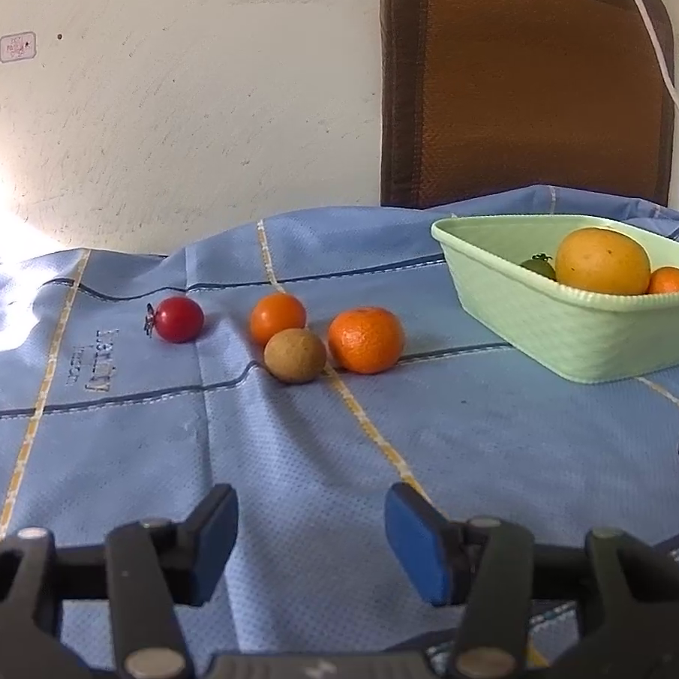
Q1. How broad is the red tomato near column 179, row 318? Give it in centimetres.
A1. It's about 3 cm across.

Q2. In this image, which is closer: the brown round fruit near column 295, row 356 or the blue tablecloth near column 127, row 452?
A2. The blue tablecloth is the nearer one.

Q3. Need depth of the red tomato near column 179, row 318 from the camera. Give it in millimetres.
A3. I'd say 308 mm.

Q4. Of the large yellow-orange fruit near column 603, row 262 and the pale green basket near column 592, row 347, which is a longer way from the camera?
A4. That's the large yellow-orange fruit.

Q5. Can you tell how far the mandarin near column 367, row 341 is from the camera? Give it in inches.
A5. I'd estimate 10 in.

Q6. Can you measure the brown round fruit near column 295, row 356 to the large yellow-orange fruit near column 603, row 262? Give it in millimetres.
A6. About 190 mm, straight-line.

